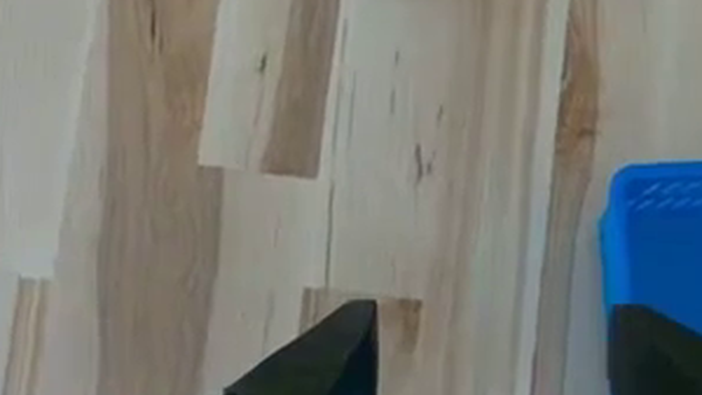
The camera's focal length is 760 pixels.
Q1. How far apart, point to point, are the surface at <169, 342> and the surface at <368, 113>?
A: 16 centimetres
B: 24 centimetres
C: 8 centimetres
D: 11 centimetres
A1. D: 11 centimetres

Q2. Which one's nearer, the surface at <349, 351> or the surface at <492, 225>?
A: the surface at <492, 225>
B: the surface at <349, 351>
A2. B: the surface at <349, 351>

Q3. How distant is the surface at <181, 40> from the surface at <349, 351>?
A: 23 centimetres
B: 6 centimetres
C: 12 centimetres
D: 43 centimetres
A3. A: 23 centimetres

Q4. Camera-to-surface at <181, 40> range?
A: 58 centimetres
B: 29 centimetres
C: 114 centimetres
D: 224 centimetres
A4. B: 29 centimetres

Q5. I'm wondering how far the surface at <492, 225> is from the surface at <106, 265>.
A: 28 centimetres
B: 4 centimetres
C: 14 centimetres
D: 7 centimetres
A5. C: 14 centimetres

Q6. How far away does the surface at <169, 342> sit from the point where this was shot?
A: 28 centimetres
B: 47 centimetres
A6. A: 28 centimetres

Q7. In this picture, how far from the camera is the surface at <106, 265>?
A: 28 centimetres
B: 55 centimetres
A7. A: 28 centimetres

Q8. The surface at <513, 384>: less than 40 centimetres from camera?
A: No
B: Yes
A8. B: Yes

